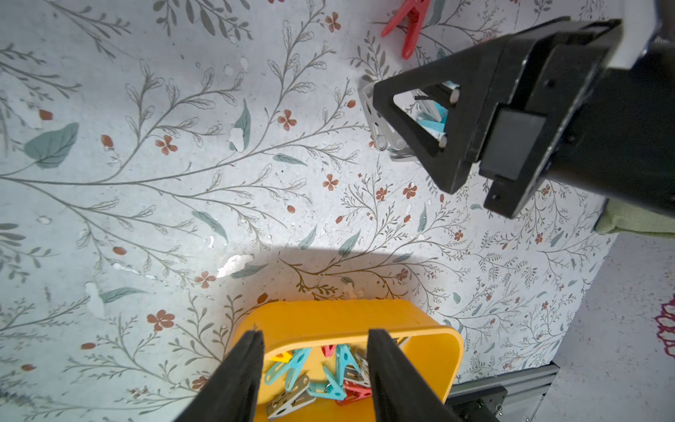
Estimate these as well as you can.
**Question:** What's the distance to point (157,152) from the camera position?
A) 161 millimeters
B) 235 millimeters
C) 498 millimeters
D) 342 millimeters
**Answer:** A

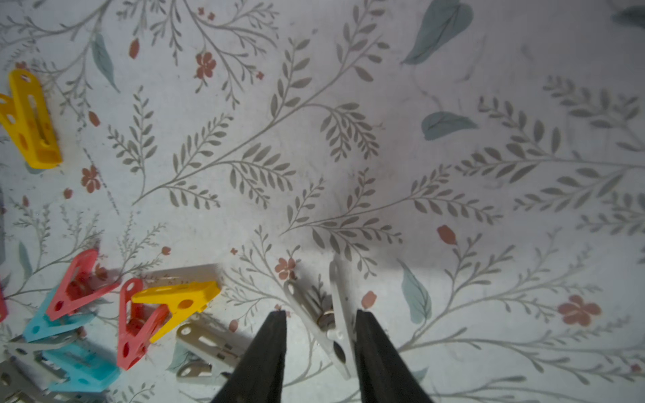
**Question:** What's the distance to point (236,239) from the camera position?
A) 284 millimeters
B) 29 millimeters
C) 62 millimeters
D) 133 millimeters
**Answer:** D

